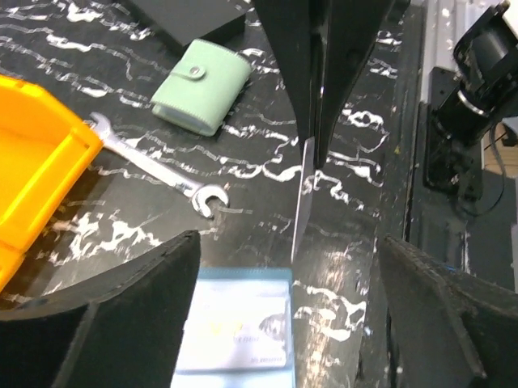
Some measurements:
What direction should the gripper shift laterally to get farther from the silver wrench at (196,190)?
1: left 2: right
Answer: 2
If someone slid the silver wrench at (196,190) over to the pale green pouch at (193,97), would it travel up or down in the frame?
1: up 2: down
Answer: 1
Would a rightward motion of the gripper carry it away from the pale green pouch at (193,97)?
1: Yes 2: No
Answer: 1
